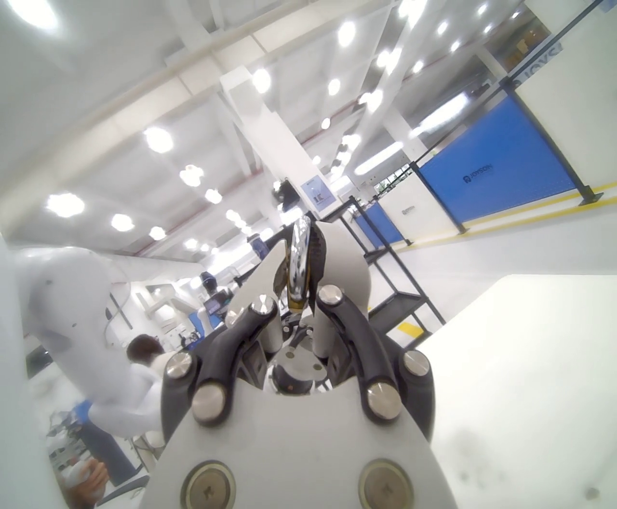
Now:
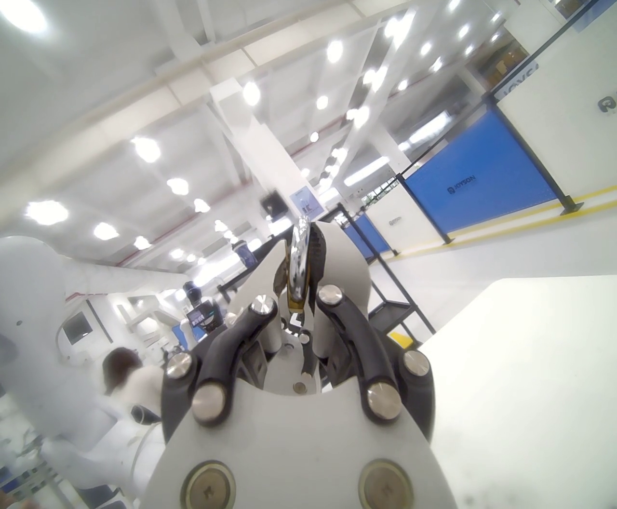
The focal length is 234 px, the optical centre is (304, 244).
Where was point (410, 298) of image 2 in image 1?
[421, 290]
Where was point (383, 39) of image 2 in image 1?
[398, 19]
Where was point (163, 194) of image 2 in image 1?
[176, 185]
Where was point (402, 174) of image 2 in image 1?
[416, 162]
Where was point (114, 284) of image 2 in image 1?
[133, 273]
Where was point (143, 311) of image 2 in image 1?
[160, 299]
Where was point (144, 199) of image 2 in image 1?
[159, 190]
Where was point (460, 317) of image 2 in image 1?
[468, 314]
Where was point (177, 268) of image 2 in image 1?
[191, 258]
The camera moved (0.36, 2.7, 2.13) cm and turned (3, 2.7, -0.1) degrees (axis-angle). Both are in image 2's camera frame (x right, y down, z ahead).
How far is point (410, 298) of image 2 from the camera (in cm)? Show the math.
In image 1: (421, 290)
Lens distortion: small
Without the rotation = (421, 290) rotated by (-3, -2.7, 0.1) degrees = (409, 302)
Parallax in y = 302 - 298 = 4 px, too small to triangulate
Estimated depth: about 119.9 cm
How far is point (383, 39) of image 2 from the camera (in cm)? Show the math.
In image 1: (398, 19)
Lens distortion: too large to triangulate
Estimated depth: about 372.0 cm
